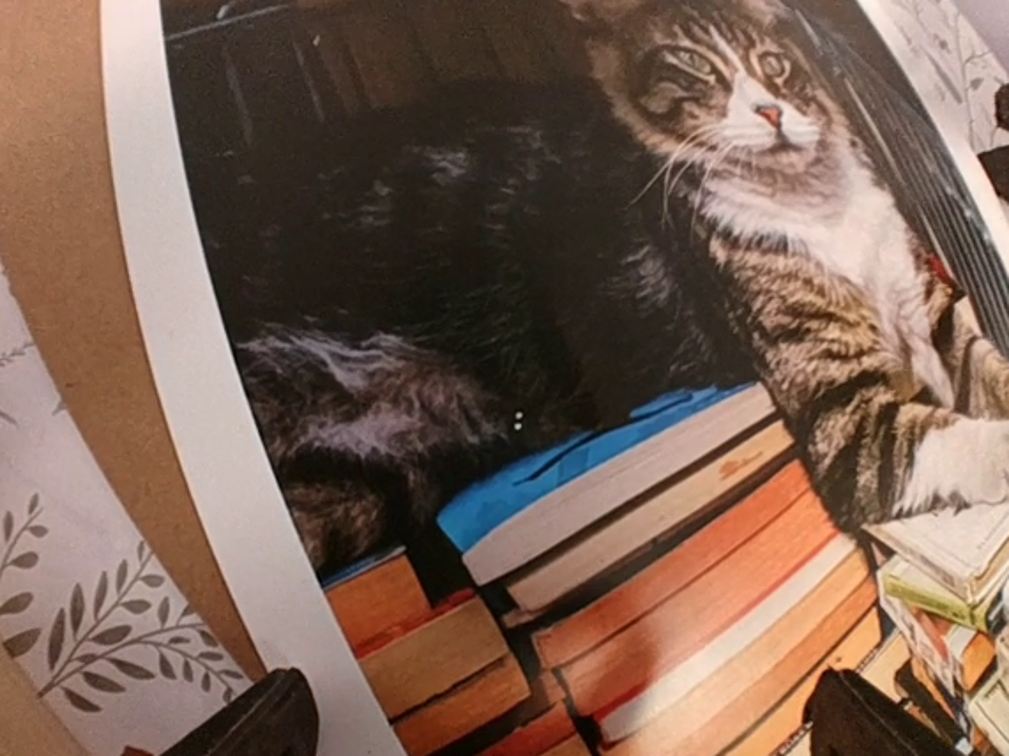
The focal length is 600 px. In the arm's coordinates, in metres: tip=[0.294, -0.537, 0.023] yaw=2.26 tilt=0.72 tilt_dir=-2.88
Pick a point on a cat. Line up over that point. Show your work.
Cat: pixel (571, 251)
Going straight down, the gripper lands at: (529, 684)
Gap right in the image ≈ 0.009 m
Gap up in the image ≈ 0.092 m
Image right, in the arm's axes = (cos(yaw), sin(yaw)) = (cos(2.26), sin(2.26)) = (-0.636, 0.772)
Image up, in the arm's axes = (-sin(yaw), cos(yaw)) = (-0.772, -0.636)
Move = gap right × image right + gap up × image up = 0.009 × (-0.636, 0.772) + 0.092 × (-0.772, -0.636) = (-0.077, -0.052) m
New position = tip + move = (0.294, -0.537) + (-0.077, -0.052) = (0.217, -0.589) m
Length of the move = √((-0.077)² + (-0.052)²) = 0.093 m
Lined up to begin with (within 0.02 m)? 0.093 ≥ 0.02, so no
